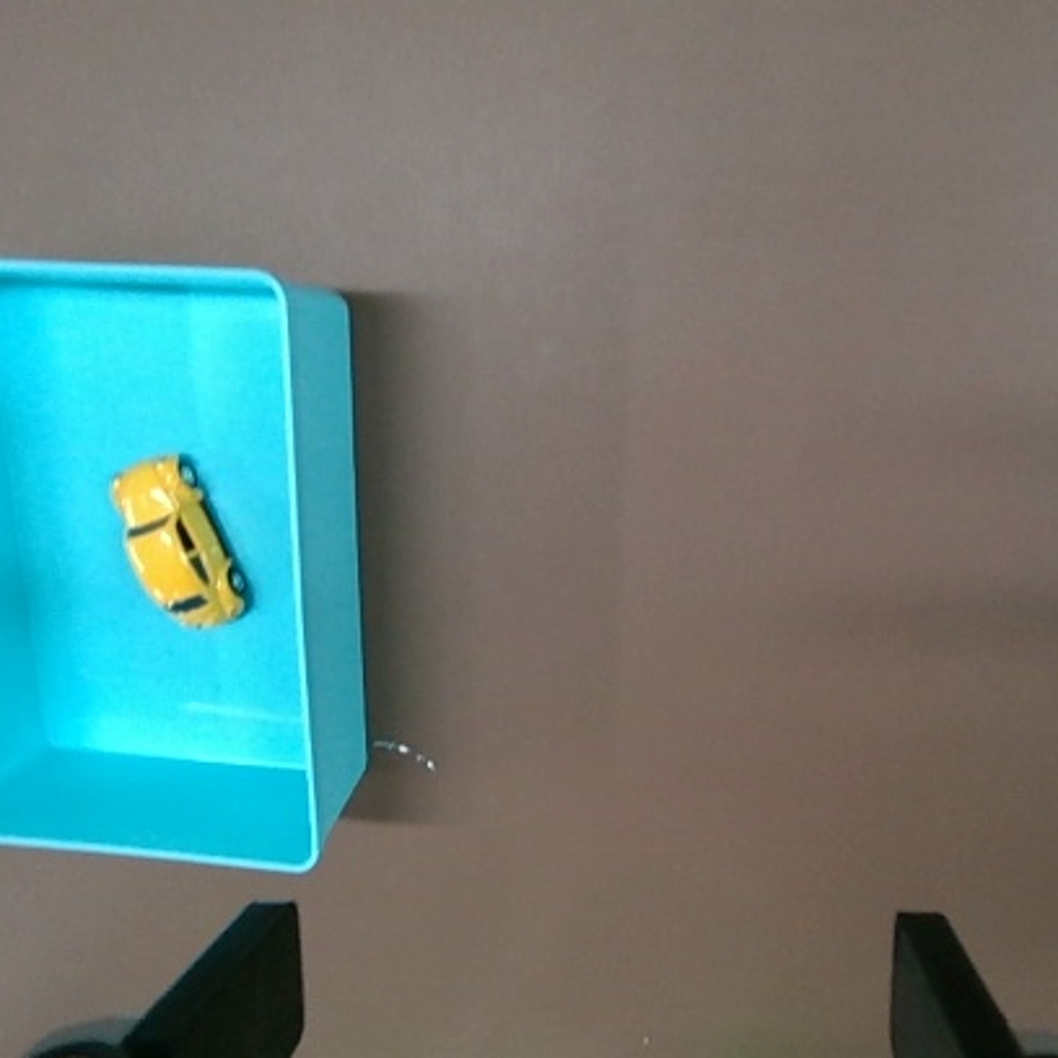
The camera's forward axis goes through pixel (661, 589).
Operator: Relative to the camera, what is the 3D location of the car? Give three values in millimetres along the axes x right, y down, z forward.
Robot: [-277, -7, 588]
